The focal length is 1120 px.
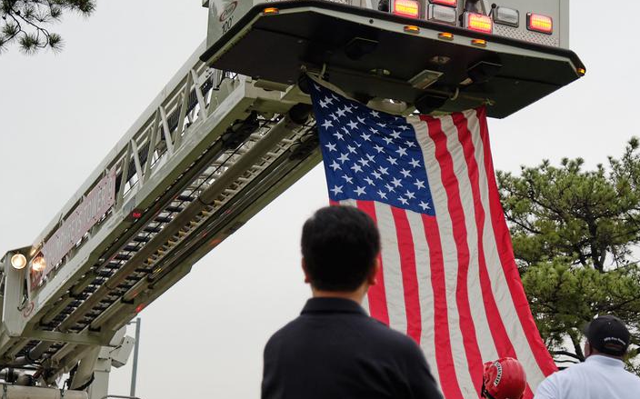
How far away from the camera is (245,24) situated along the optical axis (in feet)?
27.3

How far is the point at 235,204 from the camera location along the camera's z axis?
1264 centimetres

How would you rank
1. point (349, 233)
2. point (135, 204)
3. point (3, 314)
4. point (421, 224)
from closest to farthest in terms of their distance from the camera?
point (349, 233) → point (421, 224) → point (135, 204) → point (3, 314)

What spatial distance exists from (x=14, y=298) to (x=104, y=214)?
10.4 feet

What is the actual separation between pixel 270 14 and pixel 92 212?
642 cm

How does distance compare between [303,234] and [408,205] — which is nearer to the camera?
[303,234]

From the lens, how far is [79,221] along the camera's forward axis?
14.2 m

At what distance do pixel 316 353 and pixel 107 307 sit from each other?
13042 millimetres

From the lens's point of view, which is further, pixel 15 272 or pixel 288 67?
pixel 15 272

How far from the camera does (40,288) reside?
1530cm

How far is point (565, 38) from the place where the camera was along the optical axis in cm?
910

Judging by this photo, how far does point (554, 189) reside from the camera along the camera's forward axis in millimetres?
21615

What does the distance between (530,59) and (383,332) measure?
630 centimetres

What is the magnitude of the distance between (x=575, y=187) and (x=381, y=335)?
1903cm

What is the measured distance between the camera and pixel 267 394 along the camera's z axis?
299cm

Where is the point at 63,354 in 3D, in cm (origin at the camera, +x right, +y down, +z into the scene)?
(-382, 230, 1672)

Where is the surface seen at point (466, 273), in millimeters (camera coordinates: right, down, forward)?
(1135, 569, 8621)

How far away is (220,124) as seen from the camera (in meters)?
10.5

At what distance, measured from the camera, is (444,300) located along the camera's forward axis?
8.36 meters

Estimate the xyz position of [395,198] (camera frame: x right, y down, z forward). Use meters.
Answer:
(0.59, -0.01, 8.68)

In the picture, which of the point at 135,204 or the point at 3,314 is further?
the point at 3,314

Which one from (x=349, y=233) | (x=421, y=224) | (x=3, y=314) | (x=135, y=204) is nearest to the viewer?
(x=349, y=233)

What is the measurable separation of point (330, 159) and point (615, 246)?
14.0 metres
